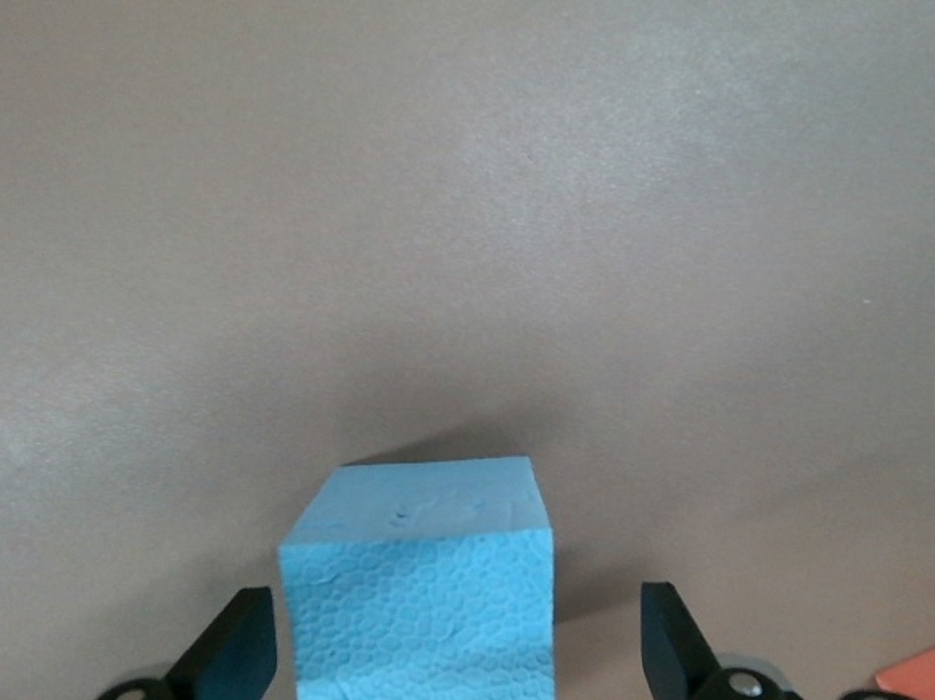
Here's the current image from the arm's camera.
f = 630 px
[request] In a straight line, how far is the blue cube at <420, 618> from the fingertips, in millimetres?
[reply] 28
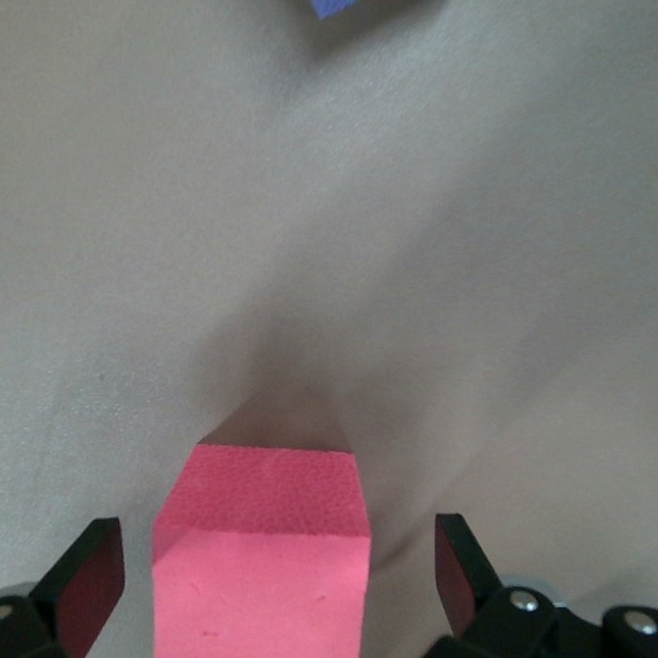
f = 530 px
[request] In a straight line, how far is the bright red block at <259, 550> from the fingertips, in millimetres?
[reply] 25
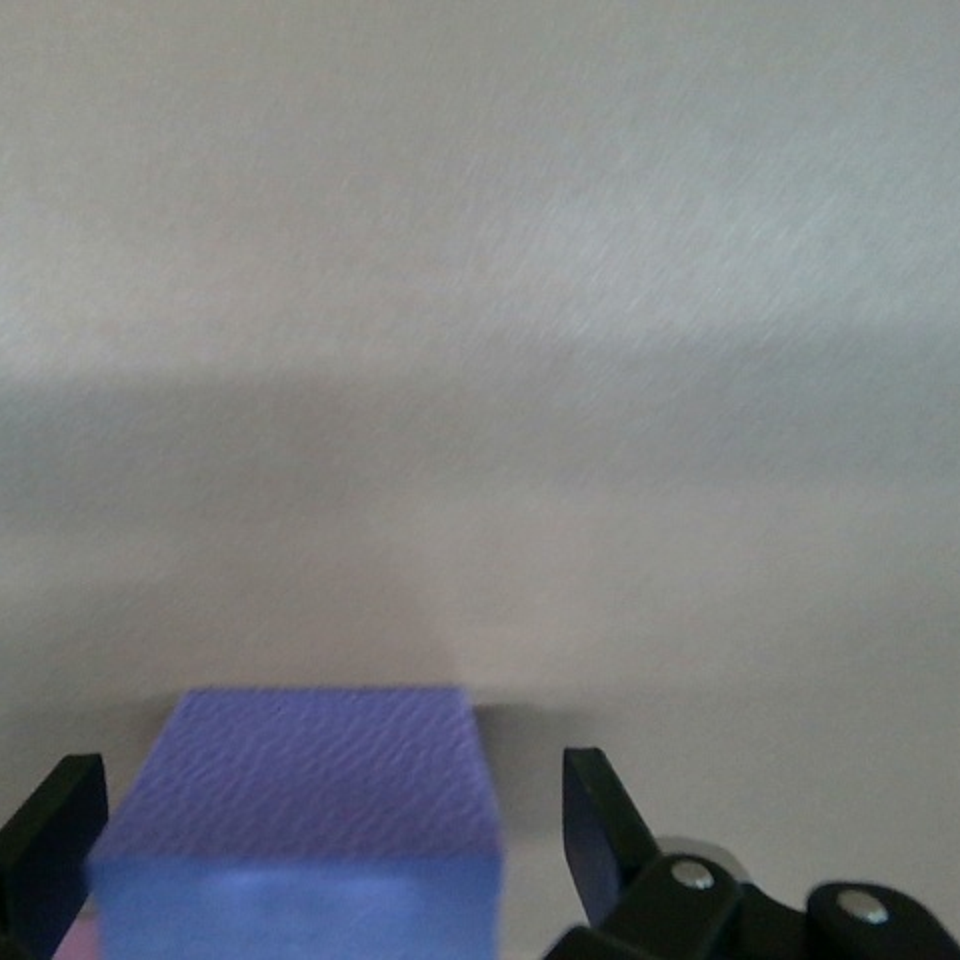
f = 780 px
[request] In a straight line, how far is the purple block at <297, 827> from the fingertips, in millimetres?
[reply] 41
